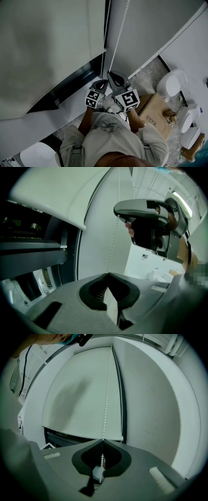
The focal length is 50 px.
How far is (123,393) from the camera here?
0.262 meters

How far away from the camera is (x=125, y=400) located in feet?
0.839

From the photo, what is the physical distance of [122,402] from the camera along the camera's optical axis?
25.7cm

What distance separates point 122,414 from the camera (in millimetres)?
250

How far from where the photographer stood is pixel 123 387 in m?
0.268

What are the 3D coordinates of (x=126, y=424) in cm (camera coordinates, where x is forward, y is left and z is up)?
(24.0, -11.5, -4.3)

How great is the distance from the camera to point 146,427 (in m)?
0.098

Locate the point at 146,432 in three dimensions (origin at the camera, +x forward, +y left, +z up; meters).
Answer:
(0.094, -0.101, -0.037)

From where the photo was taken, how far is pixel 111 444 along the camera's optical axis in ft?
0.260

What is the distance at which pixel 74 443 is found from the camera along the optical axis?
11.63 inches

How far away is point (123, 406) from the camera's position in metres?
0.254
